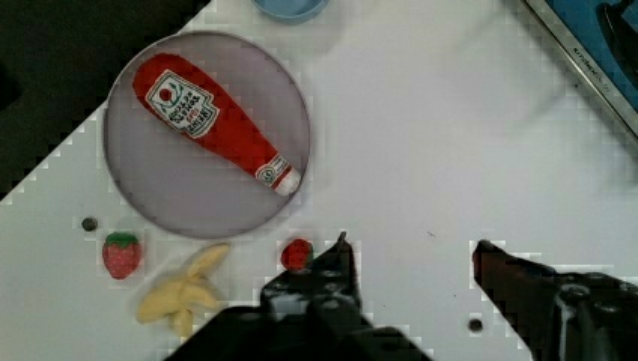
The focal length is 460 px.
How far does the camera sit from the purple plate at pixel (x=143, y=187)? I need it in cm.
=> About 57.3 centimetres from the camera.
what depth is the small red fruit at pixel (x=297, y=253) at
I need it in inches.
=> Maybe 22.7 inches.
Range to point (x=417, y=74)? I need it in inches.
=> It's about 23.2 inches away.
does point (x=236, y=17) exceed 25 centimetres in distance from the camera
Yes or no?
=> Yes.
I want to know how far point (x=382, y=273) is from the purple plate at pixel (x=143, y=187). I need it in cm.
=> 31.4 centimetres or so.
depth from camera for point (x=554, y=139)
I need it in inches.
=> Depth: 23.3 inches.
